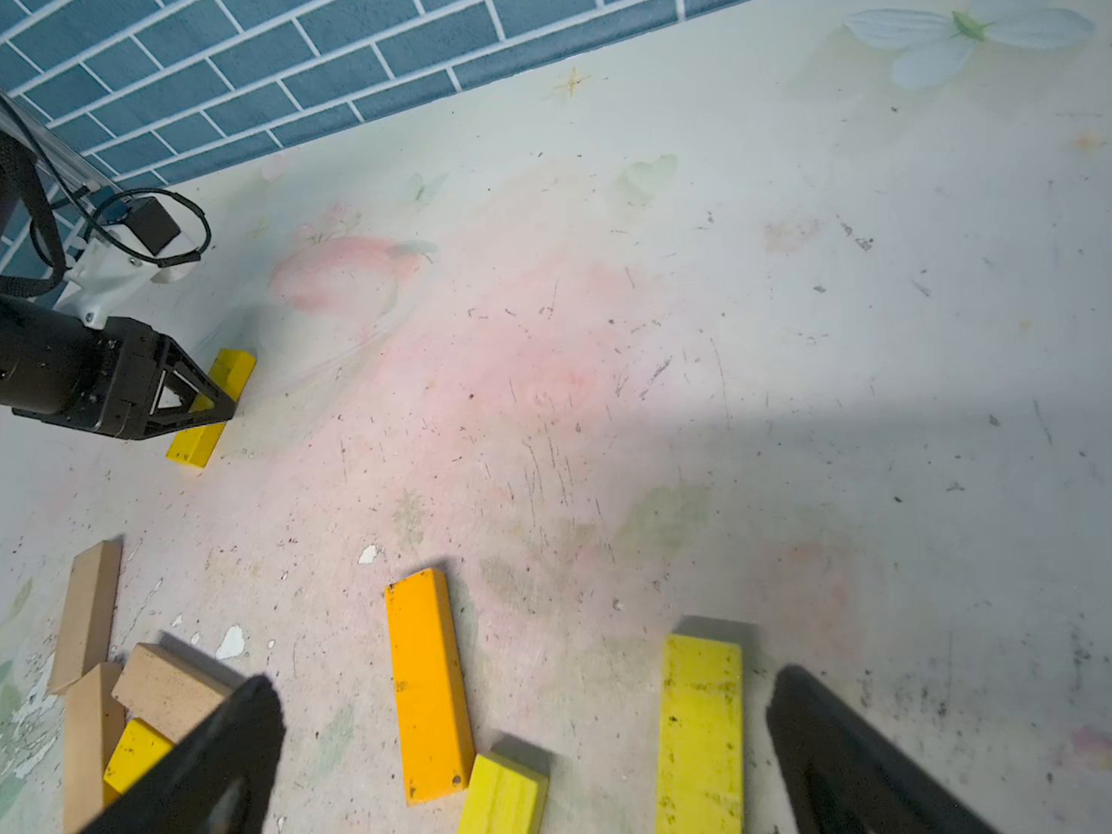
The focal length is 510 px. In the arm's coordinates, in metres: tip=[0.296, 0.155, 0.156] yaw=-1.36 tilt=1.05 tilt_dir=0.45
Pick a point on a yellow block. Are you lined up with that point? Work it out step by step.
Yellow block: pixel (697, 778)
Spot straight below the gripper: (650, 711)
Gap right in the image ≈ 0.016 m
Gap up in the image ≈ -0.020 m
Image right, in the arm's axes = (cos(yaw), sin(yaw)) = (cos(-1.36), sin(-1.36)) = (0.209, -0.978)
Image up, in the arm's axes = (-sin(yaw), cos(yaw)) = (0.978, 0.209)
Move = gap right * image right + gap up * image up = 0.016 * (0.209, -0.978) + (-0.020) * (0.978, 0.209) = (-0.016, -0.020) m
Goal = tip + move = (0.296, 0.155) + (-0.016, -0.020) = (0.280, 0.135) m
Distance to move = sqrt((-0.016)^2 + (-0.020)^2) = 0.026 m
Lined up (within 0.02 m)? 0.026 >= 0.02, so no
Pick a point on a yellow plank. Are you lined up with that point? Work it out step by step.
Yellow plank: pixel (507, 787)
Spot straight below the gripper: (650, 711)
Gap right in the image ≈ -0.059 m
Gap up in the image ≈ -0.025 m
Image right, in the arm's axes = (cos(yaw), sin(yaw)) = (cos(-1.36), sin(-1.36)) = (0.209, -0.978)
Image up, in the arm's axes = (-sin(yaw), cos(yaw)) = (0.978, 0.209)
Move = gap right * image right + gap up * image up = -0.059 * (0.209, -0.978) + (-0.025) * (0.978, 0.209) = (-0.037, 0.052) m
Goal = tip + move = (0.296, 0.155) + (-0.037, 0.052) = (0.259, 0.207) m
Distance to move = sqrt((-0.037)^2 + 0.052^2) = 0.064 m
Lined up (within 0.02 m)? 0.064 >= 0.02, so no
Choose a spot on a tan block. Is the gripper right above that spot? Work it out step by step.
Tan block: pixel (167, 693)
Spot straight below the gripper: (650, 711)
Gap right in the image ≈ -0.271 m
Gap up in the image ≈ 0.008 m
Image right, in the arm's axes = (cos(yaw), sin(yaw)) = (cos(-1.36), sin(-1.36)) = (0.209, -0.978)
Image up, in the arm's axes = (-sin(yaw), cos(yaw)) = (0.978, 0.209)
Move = gap right * image right + gap up * image up = -0.271 * (0.209, -0.978) + 0.008 * (0.978, 0.209) = (-0.049, 0.267) m
Goal = tip + move = (0.296, 0.155) + (-0.049, 0.267) = (0.247, 0.422) m
Distance to move = sqrt((-0.049)^2 + 0.267^2) = 0.271 m
Lined up (within 0.02 m)? 0.271 >= 0.02, so no
